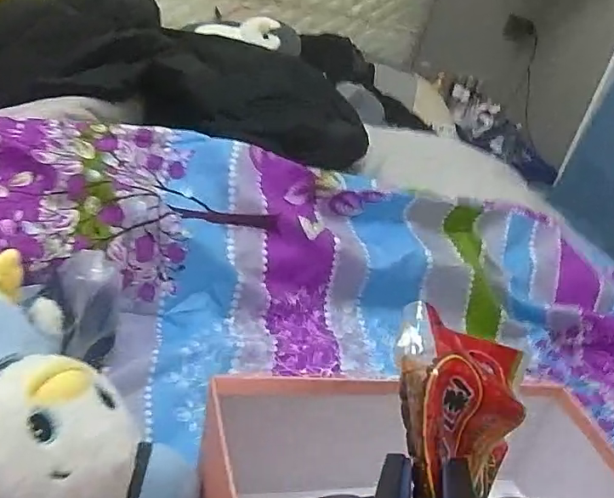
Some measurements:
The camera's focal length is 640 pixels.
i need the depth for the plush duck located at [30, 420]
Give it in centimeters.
36.1 centimeters
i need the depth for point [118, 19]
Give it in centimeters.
92.8 centimeters
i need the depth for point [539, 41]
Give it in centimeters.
202.5 centimeters
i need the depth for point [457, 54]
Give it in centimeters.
206.0 centimeters
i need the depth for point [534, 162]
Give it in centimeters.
191.1 centimeters
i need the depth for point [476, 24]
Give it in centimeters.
202.3 centimeters
